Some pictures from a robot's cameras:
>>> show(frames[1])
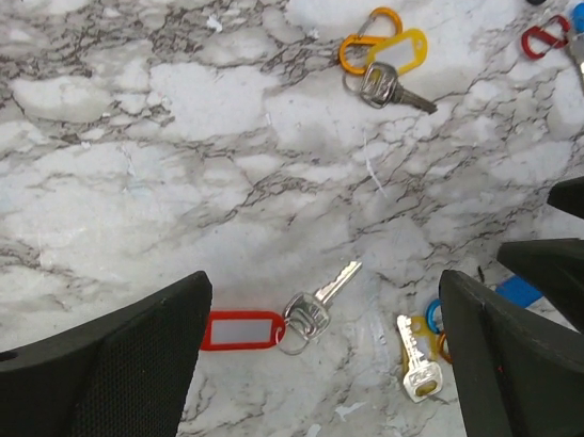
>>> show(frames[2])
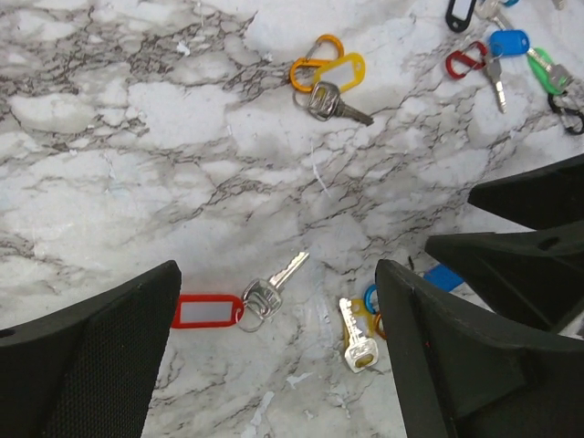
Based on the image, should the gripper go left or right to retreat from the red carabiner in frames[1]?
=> left
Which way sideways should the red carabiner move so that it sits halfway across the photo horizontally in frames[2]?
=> left
